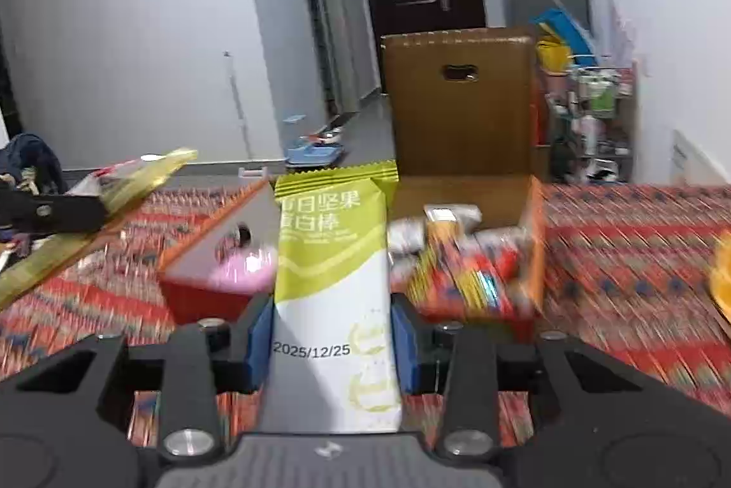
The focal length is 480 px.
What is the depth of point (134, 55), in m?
3.031
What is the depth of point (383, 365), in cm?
11.0
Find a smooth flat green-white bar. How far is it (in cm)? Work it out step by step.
Position in the image: (333, 274)
Opposite edges: (274, 299), (389, 297)
Apparent size = √((389 − 274)² + (299 − 297)²) = 115 px
True size ≈ 3.2 cm
Distance from the camera = focal length × true size / apparent size = 480 × 3.2 / 115 = 13.4 cm
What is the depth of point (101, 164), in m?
3.573
